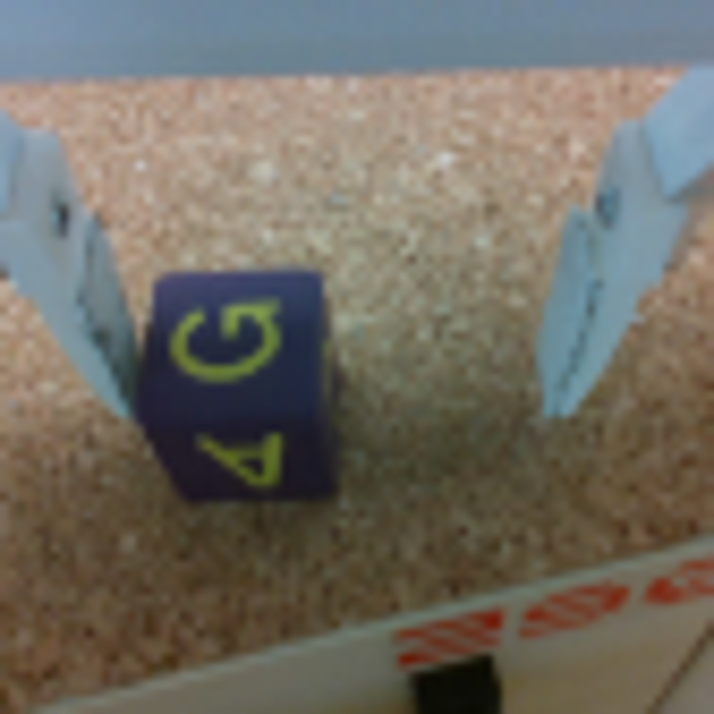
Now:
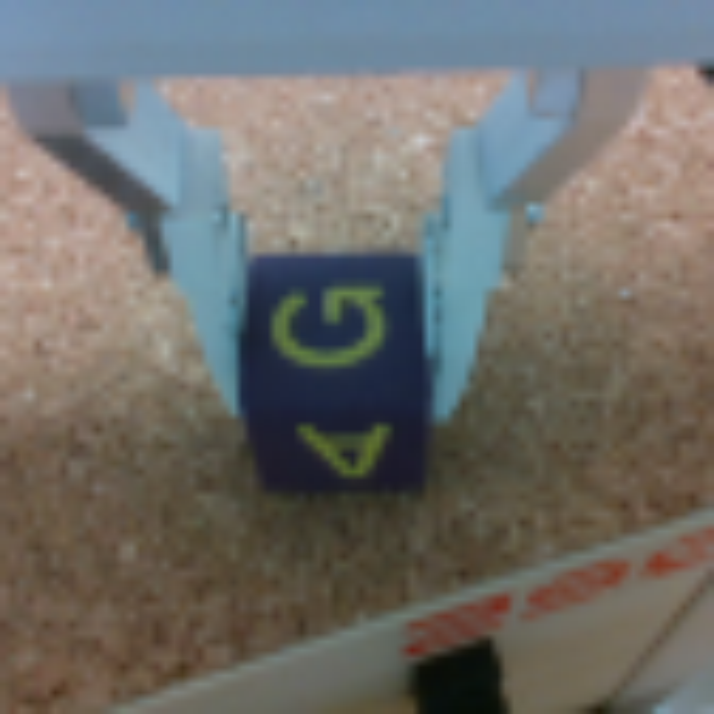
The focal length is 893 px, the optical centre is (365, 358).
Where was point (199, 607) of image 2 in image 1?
[191, 601]
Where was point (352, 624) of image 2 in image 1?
[338, 628]
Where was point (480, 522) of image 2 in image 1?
[469, 536]
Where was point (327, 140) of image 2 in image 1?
[354, 156]
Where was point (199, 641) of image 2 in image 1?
[189, 634]
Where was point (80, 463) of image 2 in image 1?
[91, 456]
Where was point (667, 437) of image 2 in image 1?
[669, 462]
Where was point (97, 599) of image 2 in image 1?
[95, 587]
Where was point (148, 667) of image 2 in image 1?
[136, 656]
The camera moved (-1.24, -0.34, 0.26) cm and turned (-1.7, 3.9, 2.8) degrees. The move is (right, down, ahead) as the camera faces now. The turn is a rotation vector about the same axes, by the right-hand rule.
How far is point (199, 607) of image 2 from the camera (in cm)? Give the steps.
Same point in image 1: (191, 601)
Lens distortion: small
Without the rotation = (191, 601) rotated by (1.7, -3.9, -2.8) degrees = (140, 586)
Parallax in x = 140 − 199 = -59 px
Pixels from centre = 140 − 365 = -225 px
Depth = (focal length × move right − pixels from centre × move ahead) ÷ parallax = (893 × (-1.24) − (-225) × 0.26) ÷ (-59) = (-1107.32 − (-58.5)) ÷ (-59) = -1048.82 ÷ (-59) = 17.8 cm
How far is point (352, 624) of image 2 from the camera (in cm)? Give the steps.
Same point in image 1: (338, 628)
Lens distortion: small
Without the rotation = (338, 628) rotated by (1.7, -3.9, -2.8) degrees = (290, 603)
Parallax in x = 290 − 352 = -62 px
Pixels from centre = 290 − 365 = -75 px
Depth = (focal length × move right − pixels from centre × move ahead) ÷ parallax = (893 × (-1.24) − (-75) × 0.26) ÷ (-62) = (-1107.32 − (-19.5)) ÷ (-62) = -1087.82 ÷ (-62) = 17.5 cm
